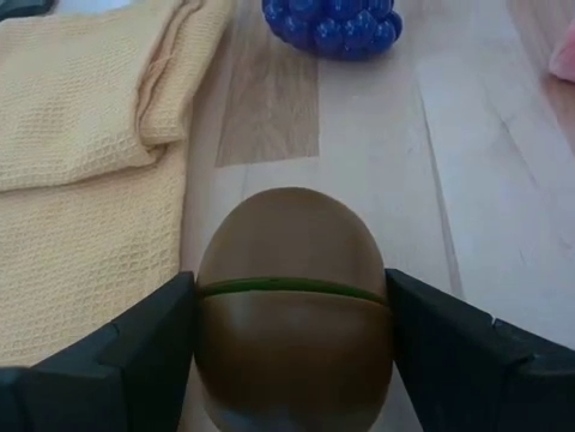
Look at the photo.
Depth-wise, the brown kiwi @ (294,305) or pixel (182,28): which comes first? brown kiwi @ (294,305)
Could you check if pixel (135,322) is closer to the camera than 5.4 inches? Yes.
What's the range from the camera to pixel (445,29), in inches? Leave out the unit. 7.5
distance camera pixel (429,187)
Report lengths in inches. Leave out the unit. 5.7
